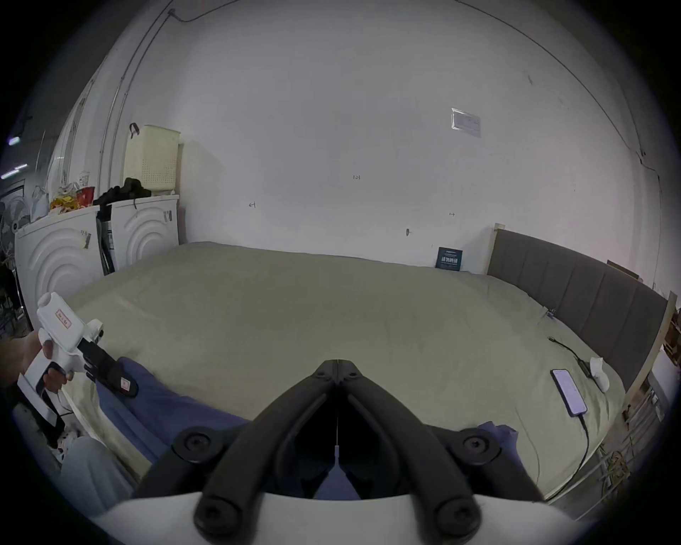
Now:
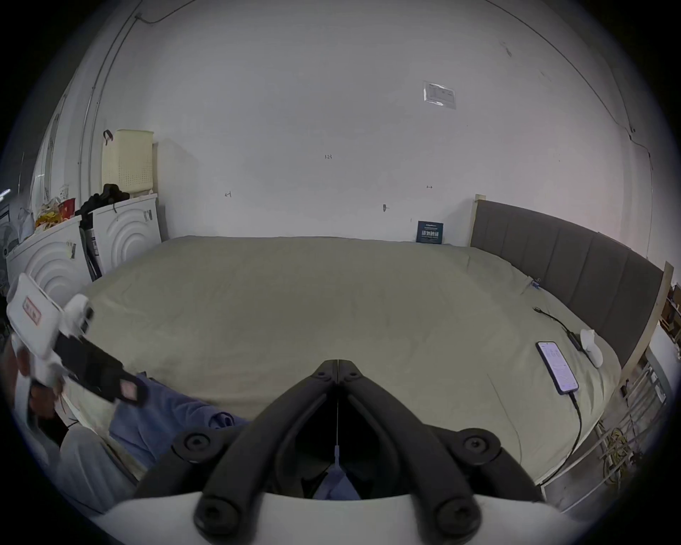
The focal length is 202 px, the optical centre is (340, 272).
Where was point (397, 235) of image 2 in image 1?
[418, 259]
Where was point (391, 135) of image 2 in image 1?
[418, 160]
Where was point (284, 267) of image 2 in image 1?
[311, 285]
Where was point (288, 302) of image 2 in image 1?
[320, 323]
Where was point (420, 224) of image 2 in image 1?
[441, 250]
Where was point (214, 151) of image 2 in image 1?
[240, 159]
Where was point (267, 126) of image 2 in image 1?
[297, 141]
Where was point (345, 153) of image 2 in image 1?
[373, 175]
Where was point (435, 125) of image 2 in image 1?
[459, 153]
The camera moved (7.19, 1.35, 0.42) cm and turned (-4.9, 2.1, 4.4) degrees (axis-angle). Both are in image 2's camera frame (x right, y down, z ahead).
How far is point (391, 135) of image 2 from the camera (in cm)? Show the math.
Match in image 1: (418, 160)
Lens distortion: too large to triangulate
Estimated depth ≈ 96.5 cm
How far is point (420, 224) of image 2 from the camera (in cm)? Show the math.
Match in image 1: (441, 250)
Lens distortion: too large to triangulate
Estimated depth ≈ 116.5 cm
